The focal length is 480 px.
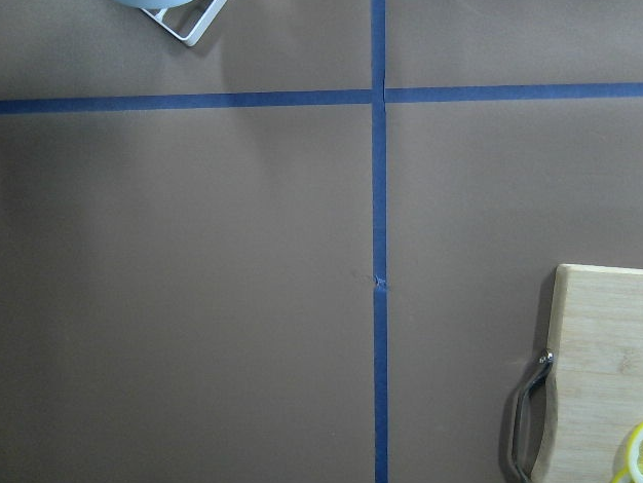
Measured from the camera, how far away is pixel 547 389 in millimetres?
343

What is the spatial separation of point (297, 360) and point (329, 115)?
182mm

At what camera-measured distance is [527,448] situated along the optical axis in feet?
1.16

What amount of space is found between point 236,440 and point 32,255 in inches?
8.27

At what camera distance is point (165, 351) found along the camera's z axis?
0.36m

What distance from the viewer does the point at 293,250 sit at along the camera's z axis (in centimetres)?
35.3

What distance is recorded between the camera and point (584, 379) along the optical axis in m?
0.33

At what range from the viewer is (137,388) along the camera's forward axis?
1.201ft

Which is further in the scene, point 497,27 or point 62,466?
point 62,466

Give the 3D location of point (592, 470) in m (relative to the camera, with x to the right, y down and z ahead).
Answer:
(0.189, 0.160, 0.331)

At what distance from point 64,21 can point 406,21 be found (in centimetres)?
24.8

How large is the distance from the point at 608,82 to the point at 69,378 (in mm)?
453

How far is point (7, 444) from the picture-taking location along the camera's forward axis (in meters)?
0.37

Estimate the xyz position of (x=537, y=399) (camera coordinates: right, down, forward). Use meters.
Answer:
(0.158, 0.115, 0.348)

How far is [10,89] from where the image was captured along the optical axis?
353mm

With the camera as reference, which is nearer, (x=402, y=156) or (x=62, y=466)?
(x=402, y=156)

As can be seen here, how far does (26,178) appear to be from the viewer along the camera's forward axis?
357mm

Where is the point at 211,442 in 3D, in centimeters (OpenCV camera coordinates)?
(-8.5, 15.5, 36.7)

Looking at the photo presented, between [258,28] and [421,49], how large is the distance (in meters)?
0.12

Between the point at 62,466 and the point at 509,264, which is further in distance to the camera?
the point at 62,466

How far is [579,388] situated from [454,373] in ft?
0.28
